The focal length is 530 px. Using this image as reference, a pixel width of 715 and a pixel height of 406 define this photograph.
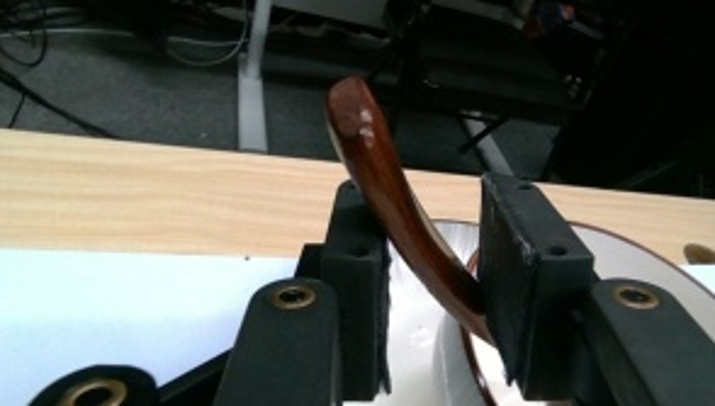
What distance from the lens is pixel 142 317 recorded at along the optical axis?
200 mm

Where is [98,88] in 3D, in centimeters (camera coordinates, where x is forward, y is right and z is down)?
(138.4, -64.6, -28.6)

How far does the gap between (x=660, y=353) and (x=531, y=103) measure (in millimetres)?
1083

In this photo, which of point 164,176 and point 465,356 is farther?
point 164,176

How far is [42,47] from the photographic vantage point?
1.444 m

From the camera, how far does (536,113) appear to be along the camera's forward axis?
1087mm

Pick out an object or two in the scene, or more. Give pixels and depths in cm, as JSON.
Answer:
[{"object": "wooden strip", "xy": [66, 188], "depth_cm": 26.7}]

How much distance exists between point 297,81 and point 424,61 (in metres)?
0.720

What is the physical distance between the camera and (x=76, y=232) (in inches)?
9.78

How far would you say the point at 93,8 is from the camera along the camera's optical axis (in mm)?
1560

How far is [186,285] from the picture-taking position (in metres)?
0.215

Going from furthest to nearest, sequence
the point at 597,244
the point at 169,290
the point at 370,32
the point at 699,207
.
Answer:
the point at 370,32
the point at 699,207
the point at 169,290
the point at 597,244

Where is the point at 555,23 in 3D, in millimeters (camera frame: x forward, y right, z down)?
(1590, 610, -553)

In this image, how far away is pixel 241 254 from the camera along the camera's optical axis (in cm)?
26.5

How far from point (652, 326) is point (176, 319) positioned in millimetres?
177

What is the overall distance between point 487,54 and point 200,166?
931 millimetres

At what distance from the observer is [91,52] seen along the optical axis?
1.493 meters

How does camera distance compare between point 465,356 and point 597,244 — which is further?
point 597,244
